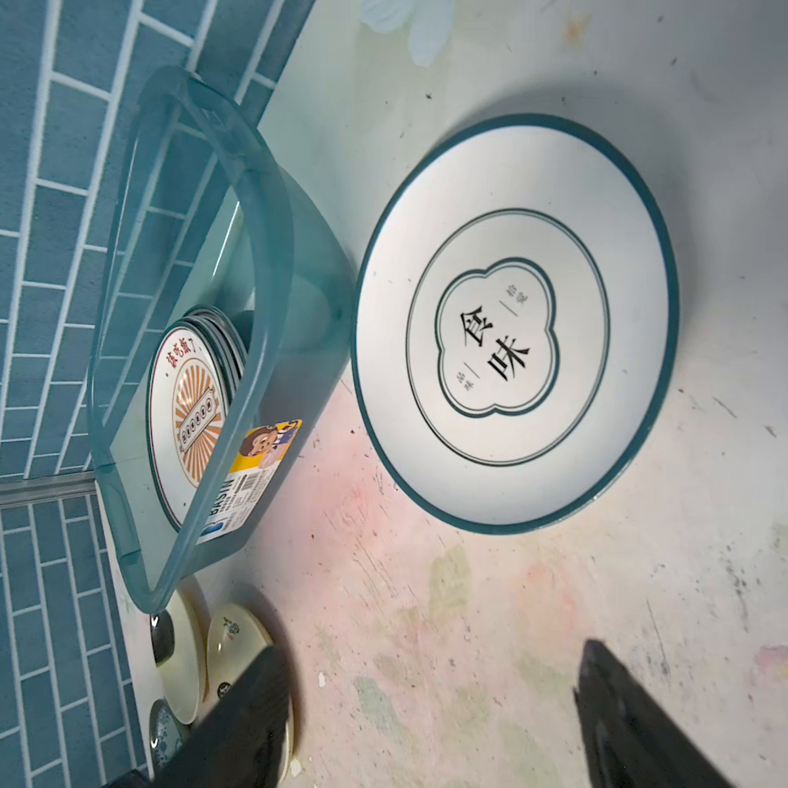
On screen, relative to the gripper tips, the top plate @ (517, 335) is higher.
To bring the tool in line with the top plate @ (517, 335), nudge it right.
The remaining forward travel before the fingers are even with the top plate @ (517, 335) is 15 centimetres.
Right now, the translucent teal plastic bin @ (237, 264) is 41 centimetres from the gripper tips.
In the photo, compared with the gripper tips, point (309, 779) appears lower.
